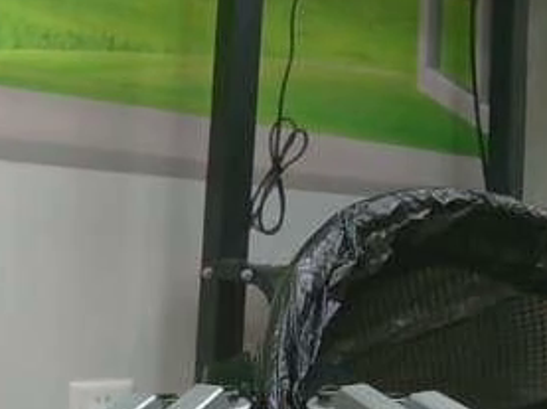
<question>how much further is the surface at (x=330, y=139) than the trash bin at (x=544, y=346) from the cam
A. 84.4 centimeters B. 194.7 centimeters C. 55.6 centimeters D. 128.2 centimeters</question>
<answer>A</answer>
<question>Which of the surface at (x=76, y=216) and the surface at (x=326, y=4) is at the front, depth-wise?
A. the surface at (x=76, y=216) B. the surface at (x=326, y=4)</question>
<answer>A</answer>
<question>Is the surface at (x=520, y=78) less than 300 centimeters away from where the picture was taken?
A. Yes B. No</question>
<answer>A</answer>
